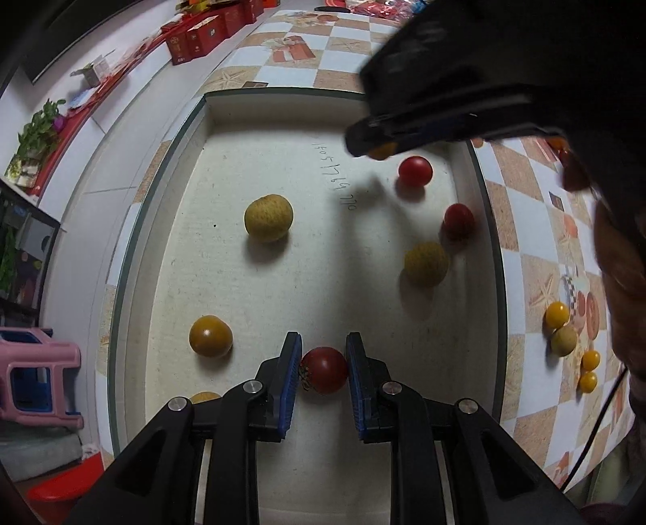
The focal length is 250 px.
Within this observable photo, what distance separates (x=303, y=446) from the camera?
0.372ft

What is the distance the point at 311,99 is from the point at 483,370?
214 mm

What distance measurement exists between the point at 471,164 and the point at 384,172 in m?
0.07

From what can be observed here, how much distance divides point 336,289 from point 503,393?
4.40 inches

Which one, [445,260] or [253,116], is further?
[253,116]

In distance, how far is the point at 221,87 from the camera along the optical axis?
18.7 centimetres

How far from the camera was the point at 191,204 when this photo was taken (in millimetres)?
148

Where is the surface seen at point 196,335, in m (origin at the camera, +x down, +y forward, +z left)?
(0.029, 0.108, 0.063)

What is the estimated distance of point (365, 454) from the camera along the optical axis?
113mm

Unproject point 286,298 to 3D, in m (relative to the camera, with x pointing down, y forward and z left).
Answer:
(0.012, 0.134, 0.021)

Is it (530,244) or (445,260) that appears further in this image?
(530,244)

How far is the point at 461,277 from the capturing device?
0.14 metres

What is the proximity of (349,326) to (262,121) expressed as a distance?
170mm

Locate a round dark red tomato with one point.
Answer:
[324, 369]

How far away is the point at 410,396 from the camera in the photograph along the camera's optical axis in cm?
7.2

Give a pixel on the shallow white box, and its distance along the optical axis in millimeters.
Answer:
(243,290), 134 millimeters

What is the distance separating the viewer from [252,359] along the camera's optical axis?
0.409 feet

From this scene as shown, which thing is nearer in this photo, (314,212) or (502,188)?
(314,212)

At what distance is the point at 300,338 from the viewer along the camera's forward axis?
0.384 ft
